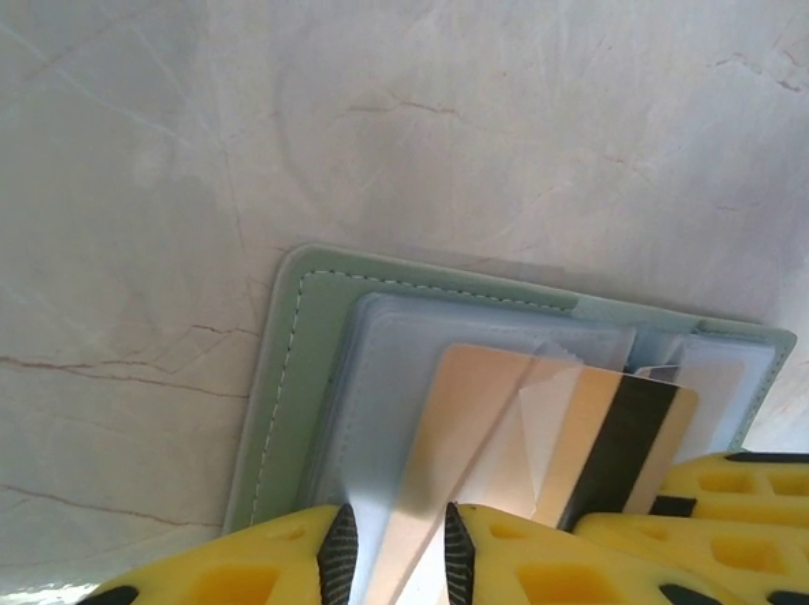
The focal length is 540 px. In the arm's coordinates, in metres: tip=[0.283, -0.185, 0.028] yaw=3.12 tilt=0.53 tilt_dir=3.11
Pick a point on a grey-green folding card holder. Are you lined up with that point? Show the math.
Grey-green folding card holder: pixel (322, 280)
Where the gripper would land: (380, 510)
Offset right in the picture ≈ -0.006 m
Offset up in the picture ≈ 0.044 m
Picture right, in the arm's axes = (cos(yaw), sin(yaw)) = (cos(3.12), sin(3.12)) = (-1.000, 0.022)
Picture up, in the arm's axes = (-sin(yaw), cos(yaw)) = (-0.022, -1.000)
Move = offset right × picture right + offset up × picture up = -0.006 × (-1.000, 0.022) + 0.044 × (-0.022, -1.000) = (0.005, -0.044) m
New position = tip + move = (0.283, -0.185) + (0.005, -0.044) = (0.288, -0.229) m
Distance to move = √(0.005² + (-0.044)²) = 0.044 m
Lined up (within 0.02 m)? 0.044 ≥ 0.02, so no
